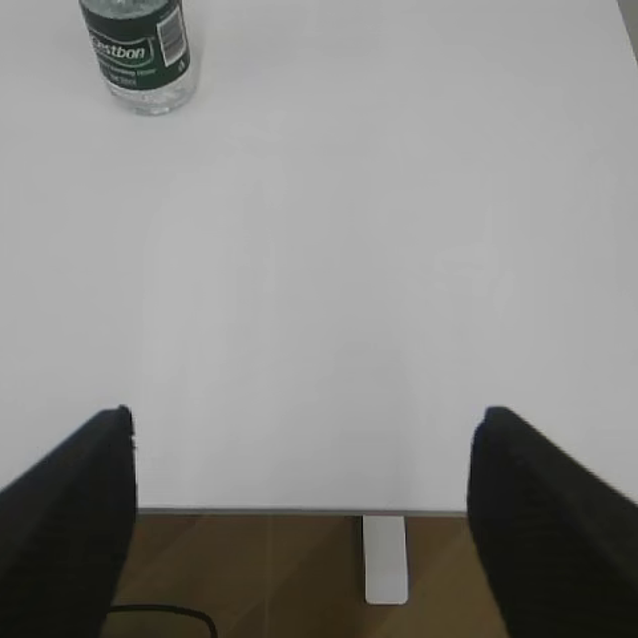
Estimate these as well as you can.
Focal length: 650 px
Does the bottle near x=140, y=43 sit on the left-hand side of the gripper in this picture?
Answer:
Yes
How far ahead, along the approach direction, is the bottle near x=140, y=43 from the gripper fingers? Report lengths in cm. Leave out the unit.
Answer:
34.4
